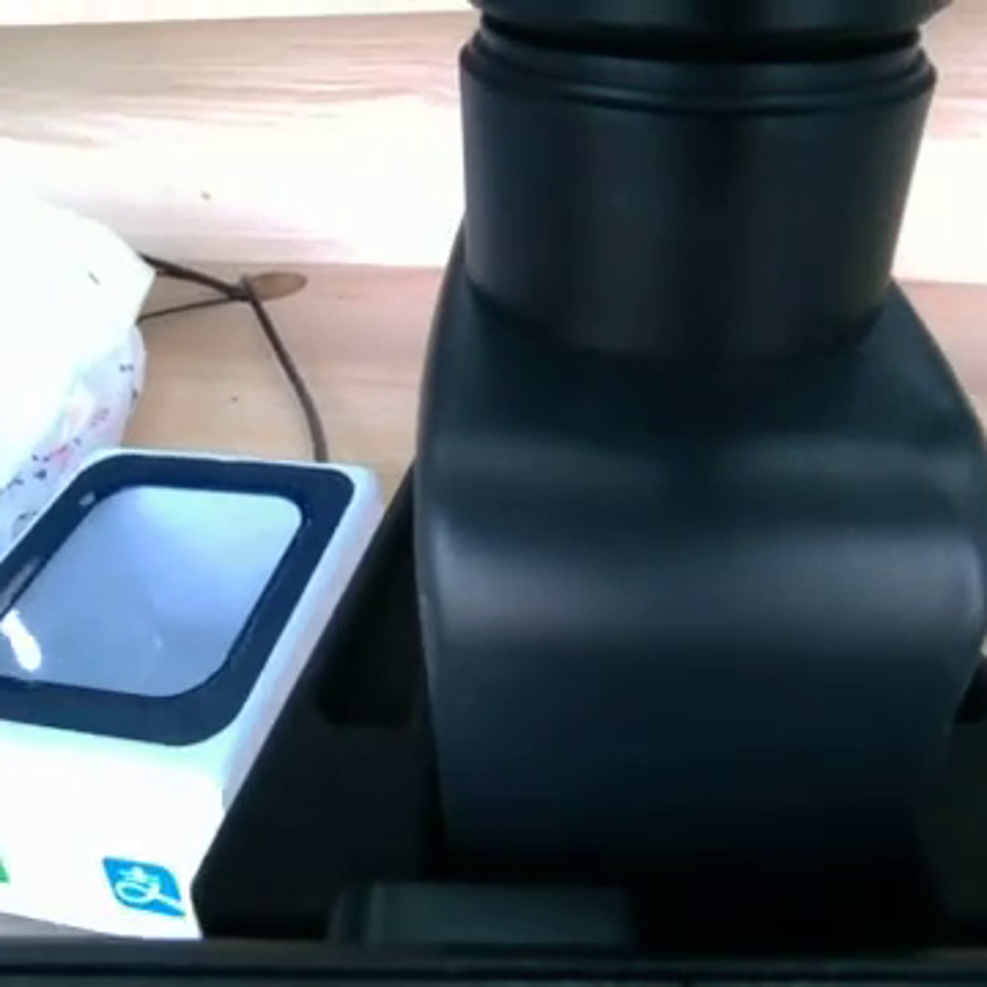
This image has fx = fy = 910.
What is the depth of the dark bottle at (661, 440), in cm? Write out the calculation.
Real size ≈ 3.7 cm
Opposite edges: (420, 440), (982, 440)
Size in pixels = 982 − 420 = 562 px
Depth = focal length × real size / size in pixels = 910 × 3.7 / 562 = 6.0 cm
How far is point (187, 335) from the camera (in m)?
0.511
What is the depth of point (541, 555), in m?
0.057
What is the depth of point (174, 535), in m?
0.251
